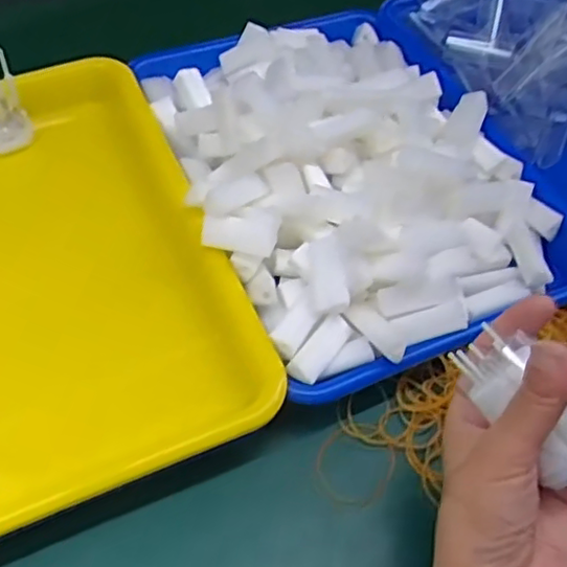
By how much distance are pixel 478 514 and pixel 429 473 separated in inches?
4.67

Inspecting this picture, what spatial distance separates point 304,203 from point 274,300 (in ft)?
0.227

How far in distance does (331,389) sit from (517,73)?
32.1 cm

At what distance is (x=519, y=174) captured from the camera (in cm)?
48.3

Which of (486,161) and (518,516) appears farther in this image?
(486,161)

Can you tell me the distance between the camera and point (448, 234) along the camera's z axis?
0.441m

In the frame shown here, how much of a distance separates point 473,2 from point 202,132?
0.289 meters

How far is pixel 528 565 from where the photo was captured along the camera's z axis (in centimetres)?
27.9

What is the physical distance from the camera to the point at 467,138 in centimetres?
49.4

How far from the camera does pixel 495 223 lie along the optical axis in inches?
18.41

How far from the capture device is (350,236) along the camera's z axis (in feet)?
1.359

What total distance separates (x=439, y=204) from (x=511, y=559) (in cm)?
23.5

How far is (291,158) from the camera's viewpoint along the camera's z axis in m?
0.459

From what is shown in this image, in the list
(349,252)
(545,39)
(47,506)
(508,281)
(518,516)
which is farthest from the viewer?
(545,39)

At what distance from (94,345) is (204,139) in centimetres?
17.8

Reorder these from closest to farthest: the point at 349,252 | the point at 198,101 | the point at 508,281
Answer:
the point at 349,252, the point at 508,281, the point at 198,101

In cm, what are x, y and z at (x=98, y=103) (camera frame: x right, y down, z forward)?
(-14.4, -14.1, 53.2)

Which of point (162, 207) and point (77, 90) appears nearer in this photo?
point (162, 207)

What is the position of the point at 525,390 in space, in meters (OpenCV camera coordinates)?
(0.099, 0.044, 0.279)

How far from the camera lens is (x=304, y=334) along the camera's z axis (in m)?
0.402

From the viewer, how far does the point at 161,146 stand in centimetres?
51.1

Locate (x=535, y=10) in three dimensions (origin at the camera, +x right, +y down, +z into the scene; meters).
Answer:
(0.222, -0.240, 0.594)

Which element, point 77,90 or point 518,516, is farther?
point 77,90
